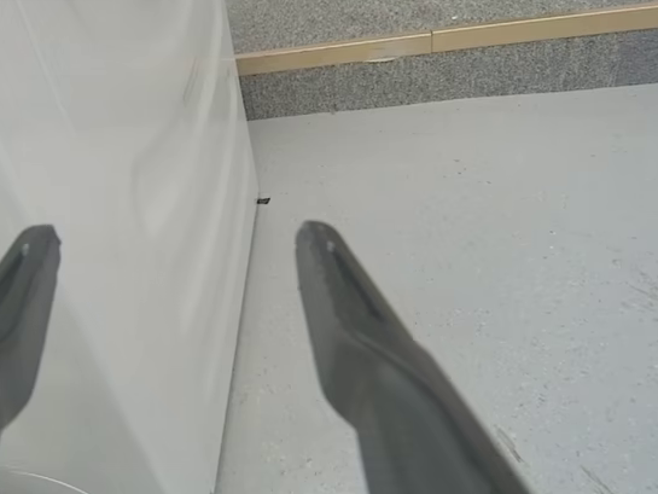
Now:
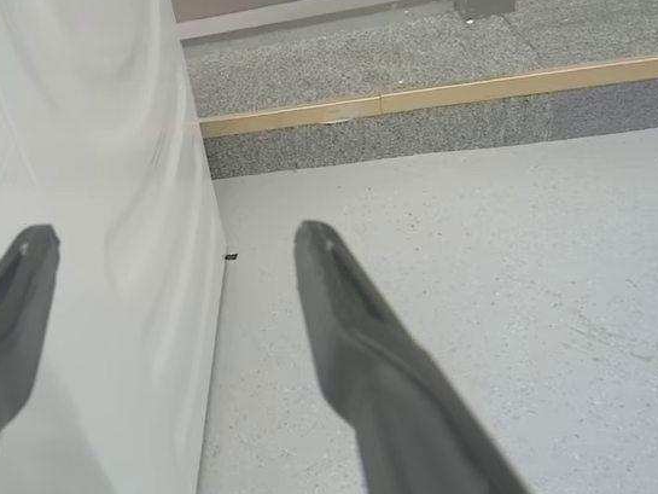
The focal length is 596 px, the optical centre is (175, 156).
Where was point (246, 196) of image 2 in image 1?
[280, 138]
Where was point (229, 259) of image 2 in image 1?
[262, 203]
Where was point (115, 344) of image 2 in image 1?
[144, 286]
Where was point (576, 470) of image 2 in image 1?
[632, 436]
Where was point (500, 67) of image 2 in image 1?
[564, 4]
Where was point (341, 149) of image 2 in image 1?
[383, 90]
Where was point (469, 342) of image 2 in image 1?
[517, 297]
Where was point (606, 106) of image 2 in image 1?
out of view
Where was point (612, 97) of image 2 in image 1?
out of view
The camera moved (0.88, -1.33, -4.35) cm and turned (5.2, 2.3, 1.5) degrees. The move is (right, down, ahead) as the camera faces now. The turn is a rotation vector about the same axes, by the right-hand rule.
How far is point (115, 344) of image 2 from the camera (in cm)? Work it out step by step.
Match in image 1: (144, 286)
Lens distortion: small
Without the rotation = (144, 286) rotated by (-5.2, -2.3, -1.5) degrees = (123, 346)
Disparity in x = 123 - 115 = 8 px, too small to triangulate
Depth by eye ~ 39.5 cm
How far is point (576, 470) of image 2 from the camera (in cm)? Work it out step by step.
Match in image 1: (632, 436)
Lens distortion: too large to triangulate
Depth by eye ~ 49.9 cm
